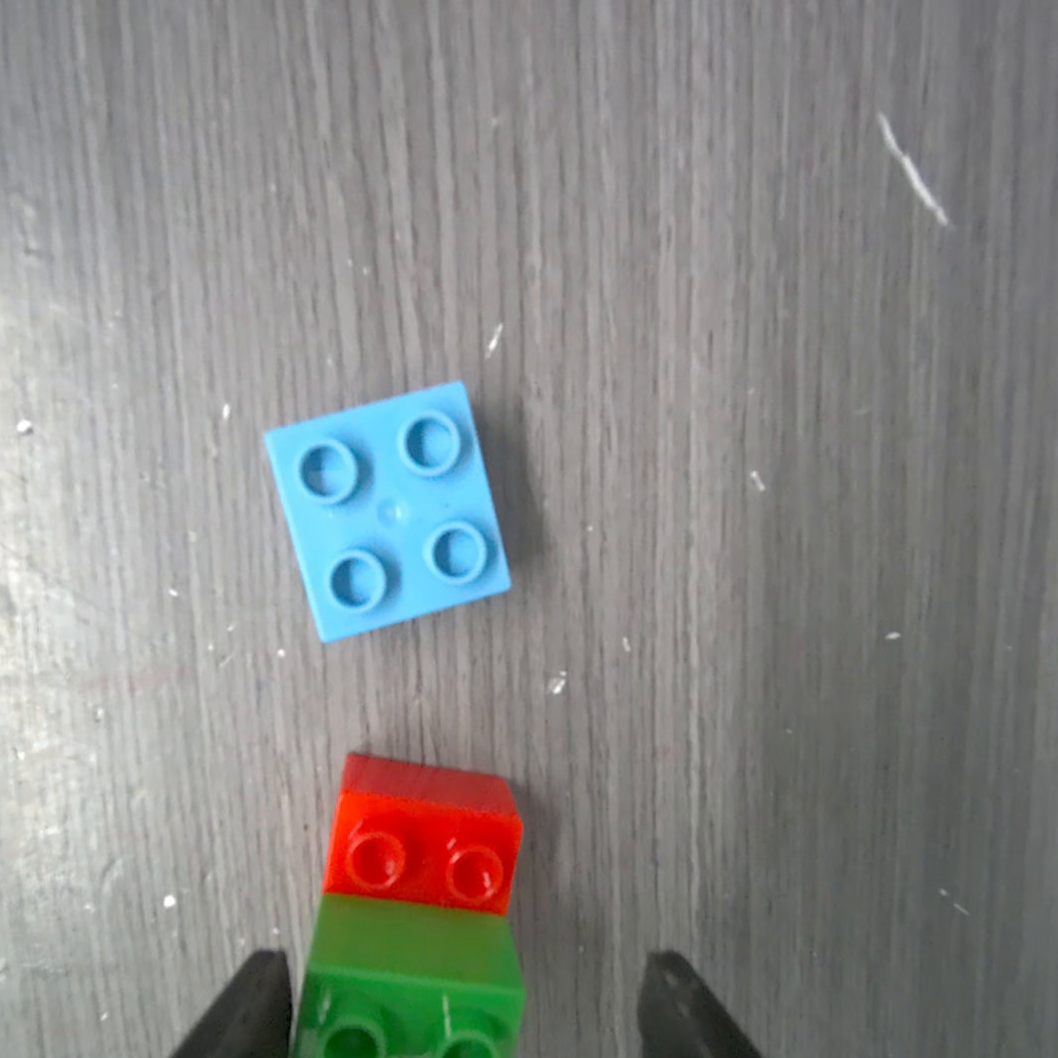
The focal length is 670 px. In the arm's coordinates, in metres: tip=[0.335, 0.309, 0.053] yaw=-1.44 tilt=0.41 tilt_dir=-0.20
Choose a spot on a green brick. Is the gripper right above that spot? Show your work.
Green brick: pixel (404, 1045)
Going straight down, the gripper lands at: (495, 982)
Error right in the image ≈ -0.013 m
Error up in the image ≈ -0.006 m
Image right, in the arm's axes = (cos(yaw), sin(yaw)) = (cos(-1.44), sin(-1.44)) = (0.130, -0.991)
Image up, in the arm's axes = (-sin(yaw), cos(yaw)) = (0.991, 0.130)
Move = error right × image right + error up × image up = -0.013 × (0.130, -0.991) + (-0.006) × (0.991, 0.130) = (-0.008, 0.012) m
Target = tip + move = (0.335, 0.309) + (-0.008, 0.012) = (0.327, 0.321) m
Length of the move = √((-0.008)² + 0.012²) = 0.014 m
Lined up (within 0.02 m)? 0.014 < 0.02, so yes
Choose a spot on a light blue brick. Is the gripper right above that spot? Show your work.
Light blue brick: pixel (385, 511)
Going straight down, the gripper lands at: (495, 982)
Error right in the image ≈ -0.015 m
Error up in the image ≈ 0.062 m
Image right, in the arm's axes = (cos(yaw), sin(yaw)) = (cos(-1.44), sin(-1.44)) = (0.130, -0.991)
Image up, in the arm's axes = (-sin(yaw), cos(yaw)) = (0.991, 0.130)
Move = error right × image right + error up × image up = -0.015 × (0.130, -0.991) + 0.062 × (0.991, 0.130) = (0.059, 0.023) m
Target = tip + move = (0.335, 0.309) + (0.059, 0.023) = (0.394, 0.332) m
Length of the move = √(0.059² + 0.023²) = 0.063 m
Lined up (within 0.02 m)? 0.063 ≥ 0.02, so no
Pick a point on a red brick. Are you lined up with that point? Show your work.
Red brick: pixel (421, 848)
Going straight down, the gripper lands at: (495, 982)
Error right in the image ≈ -0.009 m
Error up in the image ≈ 0.012 m
Image right, in the arm's axes = (cos(yaw), sin(yaw)) = (cos(-1.44), sin(-1.44)) = (0.130, -0.991)
Image up, in the arm's axes = (-sin(yaw), cos(yaw)) = (0.991, 0.130)
Move = error right × image right + error up × image up = -0.009 × (0.130, -0.991) + 0.012 × (0.991, 0.130) = (0.011, 0.010) m
Target = tip + move = (0.335, 0.309) + (0.011, 0.010) = (0.346, 0.319) m
Length of the move = √(0.011² + 0.010²) = 0.015 m
Lined up (within 0.02 m)? 0.015 < 0.02, so yes
